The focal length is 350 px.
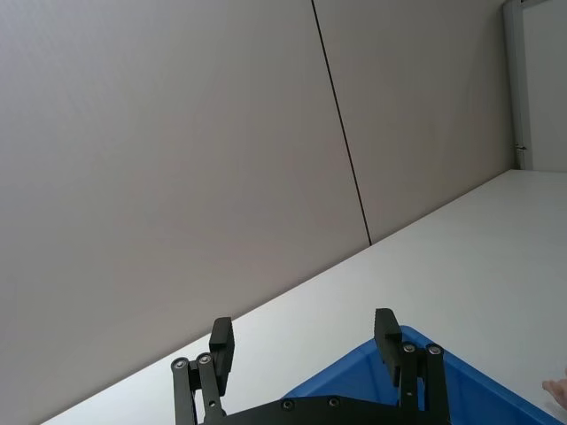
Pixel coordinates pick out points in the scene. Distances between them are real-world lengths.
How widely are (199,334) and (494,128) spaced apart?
71.8 cm

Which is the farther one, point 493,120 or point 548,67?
point 493,120

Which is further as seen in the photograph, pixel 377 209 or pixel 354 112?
pixel 377 209

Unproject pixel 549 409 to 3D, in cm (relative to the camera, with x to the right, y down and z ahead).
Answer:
(22.0, 16.8, 28.8)

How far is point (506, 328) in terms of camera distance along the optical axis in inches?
14.94

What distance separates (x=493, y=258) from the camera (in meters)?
0.510

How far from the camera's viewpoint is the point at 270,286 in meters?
0.564

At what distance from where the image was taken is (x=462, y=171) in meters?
0.727

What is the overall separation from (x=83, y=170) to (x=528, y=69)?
80.2 centimetres

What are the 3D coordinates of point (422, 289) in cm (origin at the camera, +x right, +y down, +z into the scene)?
(19.2, 11.4, 48.6)

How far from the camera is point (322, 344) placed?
43.4 cm

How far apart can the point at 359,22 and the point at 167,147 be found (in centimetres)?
37.4

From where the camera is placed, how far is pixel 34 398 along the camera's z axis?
422 millimetres

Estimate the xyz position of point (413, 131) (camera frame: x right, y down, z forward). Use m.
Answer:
(0.241, -0.142, 0.653)

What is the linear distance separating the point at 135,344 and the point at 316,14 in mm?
552

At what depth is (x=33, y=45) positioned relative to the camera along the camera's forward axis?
15.04 inches

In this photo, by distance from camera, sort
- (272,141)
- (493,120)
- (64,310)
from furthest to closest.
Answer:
(493,120) > (272,141) > (64,310)

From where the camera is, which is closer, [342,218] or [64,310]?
[64,310]

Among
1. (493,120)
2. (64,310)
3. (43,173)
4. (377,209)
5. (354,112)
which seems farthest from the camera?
(493,120)

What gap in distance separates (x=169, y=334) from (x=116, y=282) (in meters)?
0.109

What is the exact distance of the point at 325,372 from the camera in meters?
0.290

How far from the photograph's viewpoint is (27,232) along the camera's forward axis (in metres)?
0.394

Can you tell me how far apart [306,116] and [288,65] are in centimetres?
8.1
